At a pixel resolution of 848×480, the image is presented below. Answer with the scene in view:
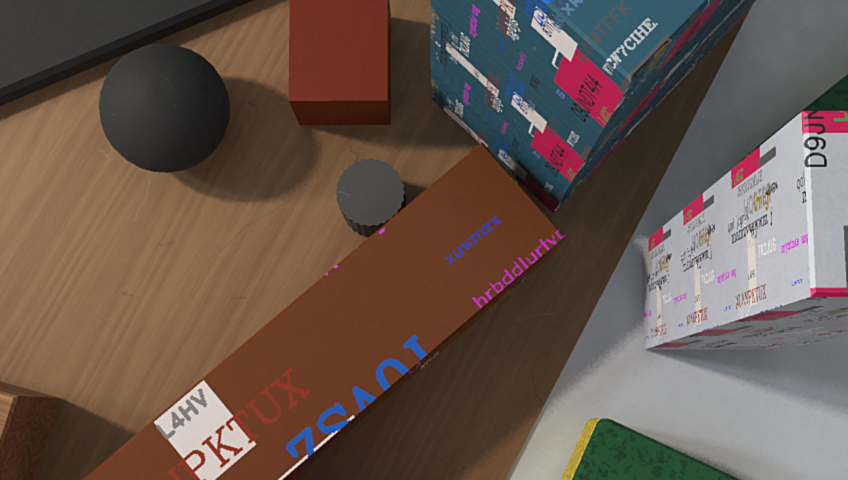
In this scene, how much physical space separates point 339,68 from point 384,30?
0.76 inches

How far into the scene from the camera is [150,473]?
36.6cm

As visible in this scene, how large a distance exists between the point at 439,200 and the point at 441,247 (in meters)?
0.01

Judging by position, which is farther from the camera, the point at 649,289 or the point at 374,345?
the point at 649,289

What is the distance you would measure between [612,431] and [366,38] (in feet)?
0.49

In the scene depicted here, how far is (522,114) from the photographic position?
342 millimetres

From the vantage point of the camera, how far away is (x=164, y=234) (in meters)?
0.42

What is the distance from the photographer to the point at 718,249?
30.3 cm

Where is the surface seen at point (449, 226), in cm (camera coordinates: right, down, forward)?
(0.8, -0.4, 37.6)

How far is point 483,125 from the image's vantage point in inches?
15.39

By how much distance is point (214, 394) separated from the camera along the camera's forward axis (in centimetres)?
36.9

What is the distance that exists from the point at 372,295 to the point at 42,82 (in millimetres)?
145

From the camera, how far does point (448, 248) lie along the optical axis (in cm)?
37.5

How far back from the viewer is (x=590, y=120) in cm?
29.6

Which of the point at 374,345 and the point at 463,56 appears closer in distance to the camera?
the point at 463,56

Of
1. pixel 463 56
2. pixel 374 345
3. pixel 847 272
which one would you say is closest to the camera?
pixel 847 272

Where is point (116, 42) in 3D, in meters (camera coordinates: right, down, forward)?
(-0.107, -0.068, 0.416)
